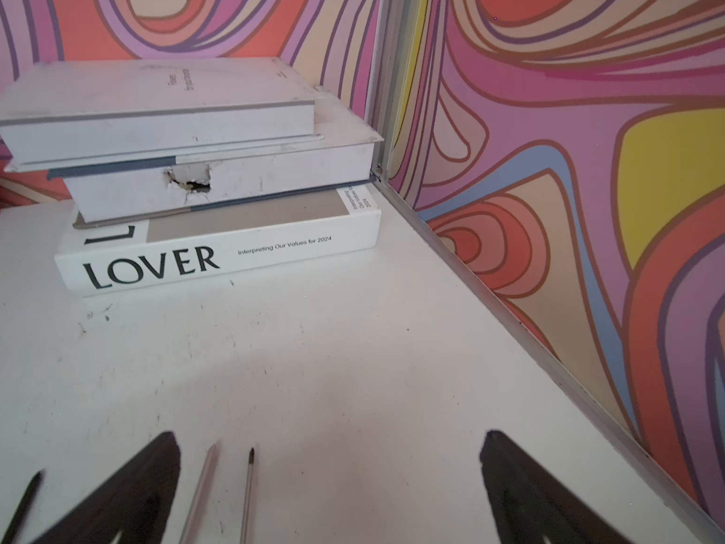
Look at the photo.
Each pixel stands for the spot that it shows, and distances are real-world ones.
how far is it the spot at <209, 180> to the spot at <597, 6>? 318 mm
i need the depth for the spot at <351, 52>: 397 mm
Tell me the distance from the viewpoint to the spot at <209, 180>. 264 mm
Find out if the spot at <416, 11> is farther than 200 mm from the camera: yes
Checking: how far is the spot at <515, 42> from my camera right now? 289 mm
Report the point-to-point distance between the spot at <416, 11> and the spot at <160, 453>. 448 mm
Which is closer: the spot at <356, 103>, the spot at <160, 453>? the spot at <160, 453>
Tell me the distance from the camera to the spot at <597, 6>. 237 mm
